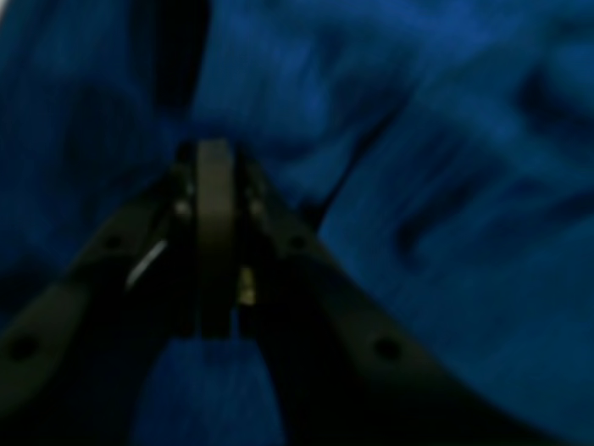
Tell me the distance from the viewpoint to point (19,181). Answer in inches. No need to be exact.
5 in, roughly.
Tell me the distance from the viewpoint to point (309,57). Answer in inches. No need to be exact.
6 in, roughly.
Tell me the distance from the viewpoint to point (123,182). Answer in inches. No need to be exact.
5 in, roughly.
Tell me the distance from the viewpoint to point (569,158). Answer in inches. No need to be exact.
7 in, roughly.
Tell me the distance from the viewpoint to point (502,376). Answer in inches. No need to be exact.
7 in, roughly.
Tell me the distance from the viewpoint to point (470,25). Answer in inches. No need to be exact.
6 in, roughly.
